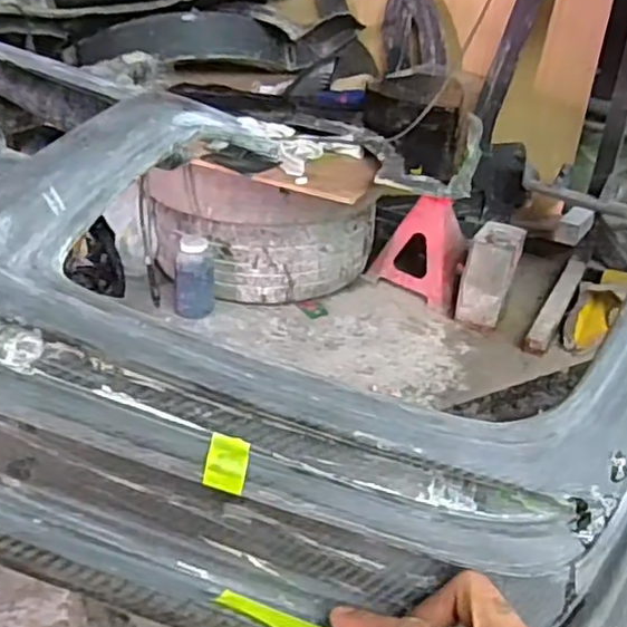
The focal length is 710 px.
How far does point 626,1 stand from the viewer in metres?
1.865

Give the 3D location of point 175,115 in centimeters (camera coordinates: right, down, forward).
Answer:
(-8.4, -12.2, 43.7)

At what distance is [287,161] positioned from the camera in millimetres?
1486

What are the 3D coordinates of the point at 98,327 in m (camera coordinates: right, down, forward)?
(-0.103, 0.006, 0.350)

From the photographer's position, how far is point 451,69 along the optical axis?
2058 mm

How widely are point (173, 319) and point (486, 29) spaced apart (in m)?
1.192

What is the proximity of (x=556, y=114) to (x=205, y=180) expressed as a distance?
111.1 centimetres

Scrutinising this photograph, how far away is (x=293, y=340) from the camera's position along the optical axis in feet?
5.567

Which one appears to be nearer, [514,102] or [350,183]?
[350,183]

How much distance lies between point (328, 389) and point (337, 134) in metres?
1.340

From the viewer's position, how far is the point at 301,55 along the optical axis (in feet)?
7.297

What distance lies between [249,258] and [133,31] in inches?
32.44

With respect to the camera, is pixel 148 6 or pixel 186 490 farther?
pixel 148 6

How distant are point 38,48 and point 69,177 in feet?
5.892

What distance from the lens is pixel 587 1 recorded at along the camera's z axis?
187.7cm

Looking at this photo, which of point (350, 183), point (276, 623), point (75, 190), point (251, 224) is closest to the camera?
point (276, 623)

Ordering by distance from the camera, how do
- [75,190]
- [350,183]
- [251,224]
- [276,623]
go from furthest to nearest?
[251,224]
[350,183]
[75,190]
[276,623]

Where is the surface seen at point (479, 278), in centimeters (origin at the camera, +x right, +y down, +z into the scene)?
(41.0, -8.7, 172.6)

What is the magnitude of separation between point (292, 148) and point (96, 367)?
1.237 meters

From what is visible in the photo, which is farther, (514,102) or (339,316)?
(514,102)

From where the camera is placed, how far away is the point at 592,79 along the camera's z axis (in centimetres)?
197.6

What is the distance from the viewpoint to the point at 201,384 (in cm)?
34.3

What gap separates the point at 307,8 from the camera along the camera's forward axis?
2173mm
